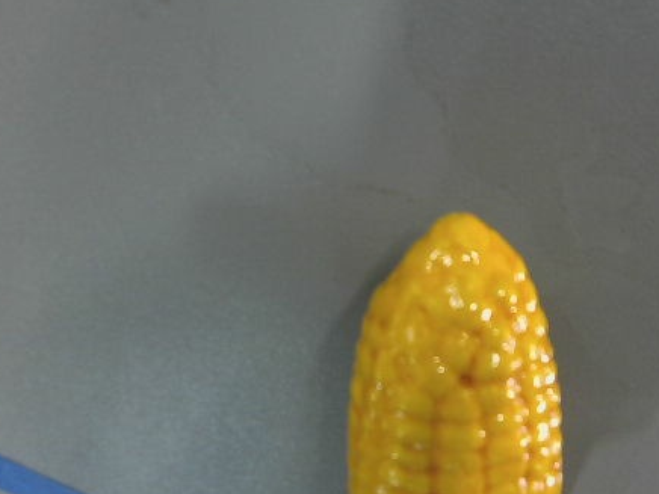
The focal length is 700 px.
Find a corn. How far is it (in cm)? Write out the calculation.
Pixel: (454, 419)
Edge pixels: (352, 379), (555, 379)
Size in the image = 555 - 352 = 203 px
Real size ≈ 4.1 cm
Distance = focal length * real size / size in the image = 700 * 4.1 / 203 = 14.1 cm
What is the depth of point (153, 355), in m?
0.17
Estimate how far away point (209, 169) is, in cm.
15.8
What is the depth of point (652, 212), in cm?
15.3
